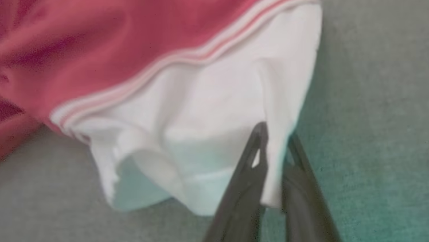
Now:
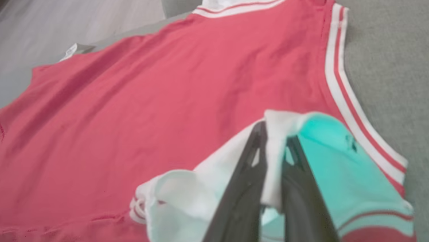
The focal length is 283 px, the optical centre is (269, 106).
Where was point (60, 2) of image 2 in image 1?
out of view
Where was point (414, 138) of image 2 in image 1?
[358, 43]
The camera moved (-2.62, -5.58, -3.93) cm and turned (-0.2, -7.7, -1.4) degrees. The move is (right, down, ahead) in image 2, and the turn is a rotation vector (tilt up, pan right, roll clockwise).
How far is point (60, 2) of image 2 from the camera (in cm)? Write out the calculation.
Match in image 1: out of view, so can't triangulate
Depth ≈ 155.5 cm
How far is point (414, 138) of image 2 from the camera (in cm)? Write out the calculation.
Match in image 1: (358, 43)
Lens distortion: small
With the camera's turn undone = (358, 43) rotated by (0.2, 7.7, 1.4) degrees = (404, 41)
Disparity in y = 41 − 138 = -97 px
Pixels from centre = 41 − 106 = -65 px
Depth = (focal length × move down − pixels from centre × move ahead) / disparity = (283 × (-5.58) − (-65) × (-3.93)) / (-97) = (-1579.14 − 255.45) / (-97) = -1834.59 / (-97) = 18.9 cm
